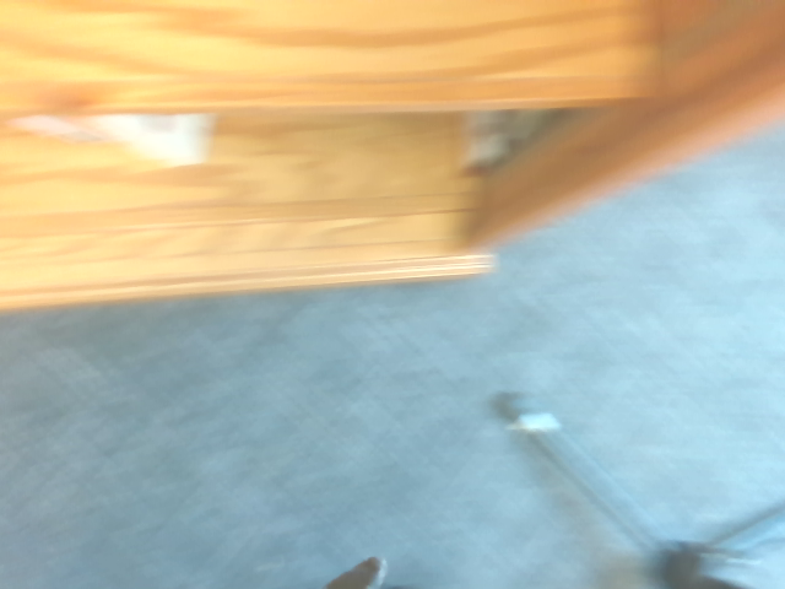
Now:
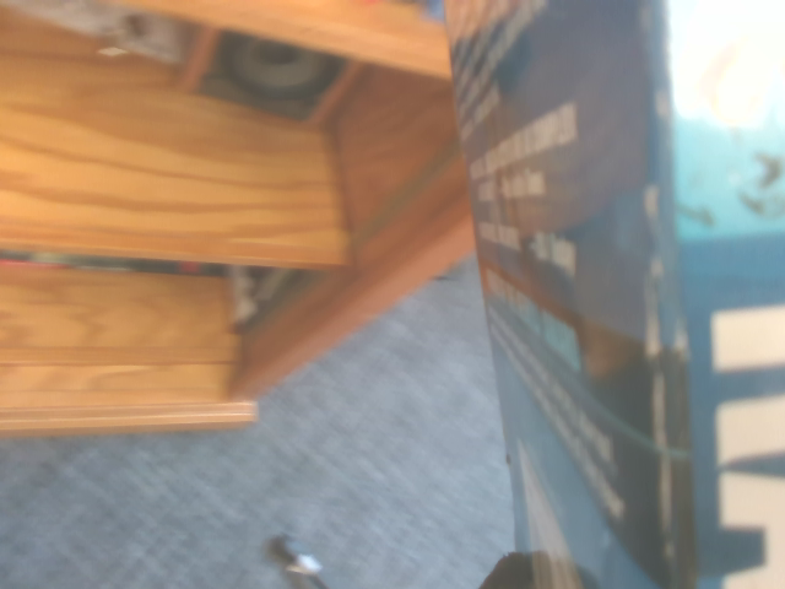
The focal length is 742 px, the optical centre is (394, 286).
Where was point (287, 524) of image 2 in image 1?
[525, 381]
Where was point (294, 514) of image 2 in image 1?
[533, 371]
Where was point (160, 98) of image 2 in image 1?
out of view
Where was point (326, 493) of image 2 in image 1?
[567, 349]
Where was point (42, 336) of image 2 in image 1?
[259, 192]
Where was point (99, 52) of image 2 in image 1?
out of view
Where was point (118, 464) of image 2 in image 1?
[347, 319]
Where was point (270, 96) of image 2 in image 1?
out of view
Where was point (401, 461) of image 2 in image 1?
[654, 313]
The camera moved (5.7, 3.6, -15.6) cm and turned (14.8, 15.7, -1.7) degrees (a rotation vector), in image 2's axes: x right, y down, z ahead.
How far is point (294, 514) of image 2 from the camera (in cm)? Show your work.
In image 1: (533, 371)
Lens distortion: small
With the camera's turn undone = (533, 371) rotated by (-14.8, -15.7, 1.7) degrees = (323, 576)
Shift in y = 576 - 514 = 62 px
Pixels from centre = 576 - 286 = 290 px
Depth = (focal length * move down - pixels from centre * move ahead) / shift = (742 * 3.6 - 290 * (-15.6)) / 62 = (2671.2 - (-4524)) / 62 = 7195.2 / 62 = 116.1 cm
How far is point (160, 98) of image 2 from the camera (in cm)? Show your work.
In image 1: out of view, so can't triangulate
Depth by eye: about 70.4 cm
